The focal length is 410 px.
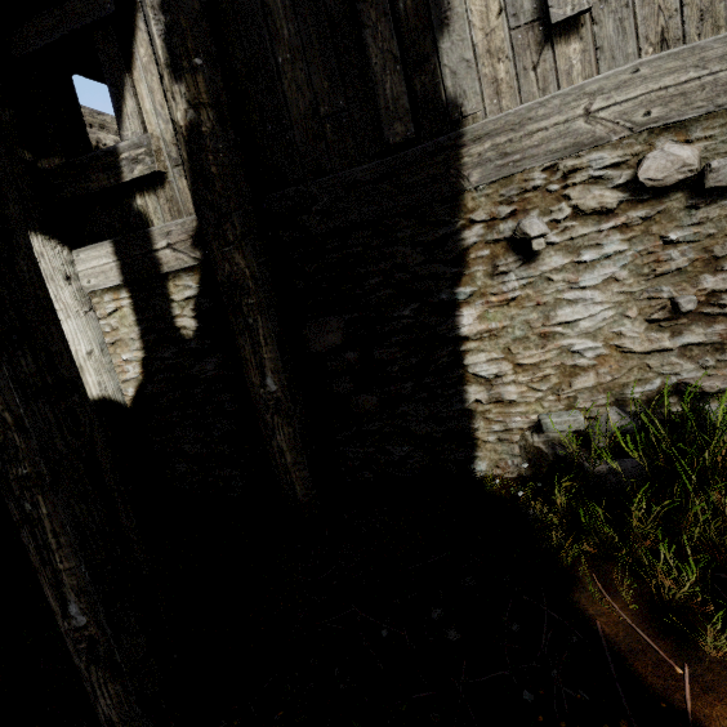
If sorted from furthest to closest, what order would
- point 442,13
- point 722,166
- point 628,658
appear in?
point 442,13 → point 722,166 → point 628,658

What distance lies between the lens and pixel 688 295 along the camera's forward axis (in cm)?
293

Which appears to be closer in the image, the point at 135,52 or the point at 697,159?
the point at 697,159

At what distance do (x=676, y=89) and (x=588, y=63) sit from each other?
0.57 metres

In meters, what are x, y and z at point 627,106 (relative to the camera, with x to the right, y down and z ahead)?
(1.74, -1.68, 2.79)

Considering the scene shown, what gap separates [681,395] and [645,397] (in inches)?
9.2

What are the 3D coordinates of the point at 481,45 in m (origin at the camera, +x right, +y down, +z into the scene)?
(0.82, -2.19, 2.95)

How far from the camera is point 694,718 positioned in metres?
1.72

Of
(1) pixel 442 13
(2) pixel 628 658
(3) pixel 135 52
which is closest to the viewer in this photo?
(2) pixel 628 658

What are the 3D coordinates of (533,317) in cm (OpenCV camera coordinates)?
(134, -36, 328)

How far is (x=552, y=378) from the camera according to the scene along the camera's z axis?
333 centimetres

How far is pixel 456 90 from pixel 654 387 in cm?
263

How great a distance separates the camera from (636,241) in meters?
2.99

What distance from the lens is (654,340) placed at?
10.1 feet

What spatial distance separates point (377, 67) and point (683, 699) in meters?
4.10

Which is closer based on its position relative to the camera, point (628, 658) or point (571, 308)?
point (628, 658)

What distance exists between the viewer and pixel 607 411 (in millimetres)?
3099

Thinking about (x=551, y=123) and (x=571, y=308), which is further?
(x=571, y=308)

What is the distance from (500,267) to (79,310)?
4000 mm

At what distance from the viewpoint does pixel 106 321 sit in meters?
4.28

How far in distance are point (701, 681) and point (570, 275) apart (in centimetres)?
250

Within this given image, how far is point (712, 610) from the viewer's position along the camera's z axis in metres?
2.11

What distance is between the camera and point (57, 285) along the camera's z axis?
13.2ft
